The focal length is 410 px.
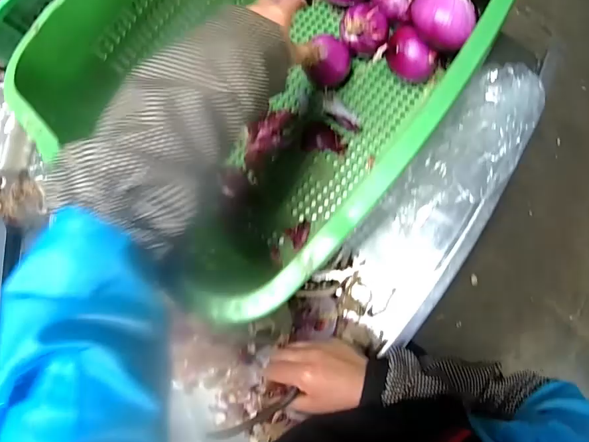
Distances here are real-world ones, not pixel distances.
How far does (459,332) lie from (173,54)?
119.0 centimetres

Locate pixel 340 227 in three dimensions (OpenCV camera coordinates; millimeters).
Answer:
(33, 5, 295)

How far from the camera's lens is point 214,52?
11.23 inches

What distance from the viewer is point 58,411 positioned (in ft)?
0.55

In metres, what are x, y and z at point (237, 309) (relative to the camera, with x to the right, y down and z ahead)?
(-0.042, 0.067, 0.301)

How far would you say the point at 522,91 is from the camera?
1.566ft

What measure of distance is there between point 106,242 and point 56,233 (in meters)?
0.03

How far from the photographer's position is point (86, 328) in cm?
19.3

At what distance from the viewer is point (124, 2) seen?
0.45 metres

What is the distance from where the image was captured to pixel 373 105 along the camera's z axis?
59.6 centimetres

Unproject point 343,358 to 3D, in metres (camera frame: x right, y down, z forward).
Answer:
(0.056, 0.144, 0.412)

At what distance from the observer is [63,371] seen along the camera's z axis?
182 millimetres

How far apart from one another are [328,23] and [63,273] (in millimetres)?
582

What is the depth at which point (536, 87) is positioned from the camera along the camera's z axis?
471mm

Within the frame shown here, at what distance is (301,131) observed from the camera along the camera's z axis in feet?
1.97
